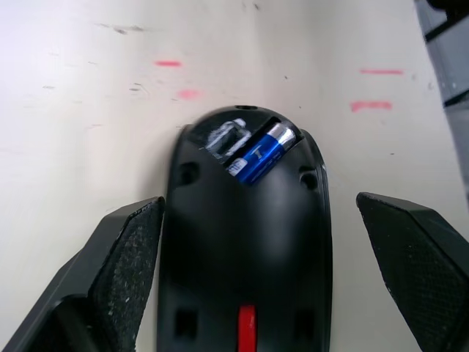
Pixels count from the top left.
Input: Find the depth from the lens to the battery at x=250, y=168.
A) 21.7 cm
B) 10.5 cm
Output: B
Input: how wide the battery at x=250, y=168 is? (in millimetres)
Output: 10 mm
